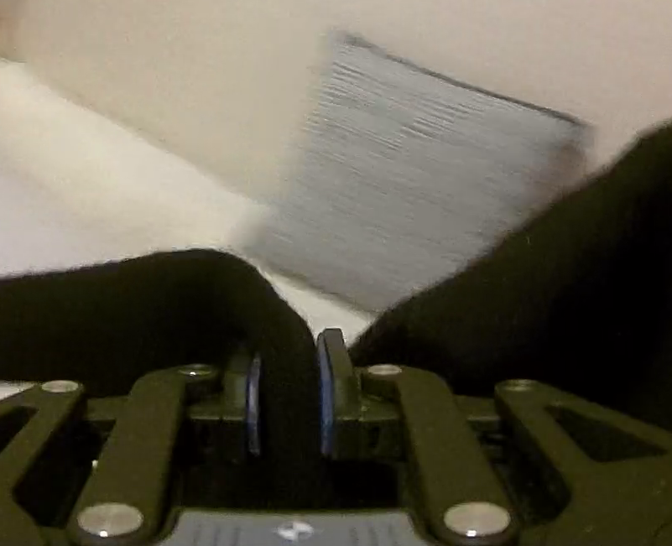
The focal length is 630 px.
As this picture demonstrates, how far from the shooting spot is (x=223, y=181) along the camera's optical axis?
1177 mm

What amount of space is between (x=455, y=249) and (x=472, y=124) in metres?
0.177

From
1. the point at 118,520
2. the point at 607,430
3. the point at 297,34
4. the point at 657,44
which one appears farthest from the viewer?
the point at 297,34

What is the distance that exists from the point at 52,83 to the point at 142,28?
315 mm

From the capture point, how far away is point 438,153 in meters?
0.845

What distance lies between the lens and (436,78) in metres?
0.898

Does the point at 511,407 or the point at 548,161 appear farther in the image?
the point at 548,161

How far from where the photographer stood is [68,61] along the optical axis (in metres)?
1.287

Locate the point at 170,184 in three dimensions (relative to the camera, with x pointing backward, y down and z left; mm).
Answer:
(-1144, -163, 309)

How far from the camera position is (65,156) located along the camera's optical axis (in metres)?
1.210

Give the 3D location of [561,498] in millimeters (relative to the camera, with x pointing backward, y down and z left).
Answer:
(-72, 29, -28)

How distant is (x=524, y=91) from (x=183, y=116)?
65.7 centimetres

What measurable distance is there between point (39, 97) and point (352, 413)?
59.31 inches

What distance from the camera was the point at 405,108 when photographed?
2.929 feet

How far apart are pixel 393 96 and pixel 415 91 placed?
0.116ft

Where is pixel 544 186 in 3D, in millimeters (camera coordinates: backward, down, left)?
(-847, -117, -295)

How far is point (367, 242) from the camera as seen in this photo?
0.891 metres

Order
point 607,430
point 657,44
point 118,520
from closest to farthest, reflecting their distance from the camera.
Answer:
point 118,520 → point 607,430 → point 657,44

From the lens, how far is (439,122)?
86.5cm

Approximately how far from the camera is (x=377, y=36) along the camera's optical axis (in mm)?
983

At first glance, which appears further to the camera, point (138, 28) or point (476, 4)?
point (138, 28)

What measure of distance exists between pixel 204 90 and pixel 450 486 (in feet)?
3.858

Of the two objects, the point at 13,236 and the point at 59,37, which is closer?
the point at 13,236
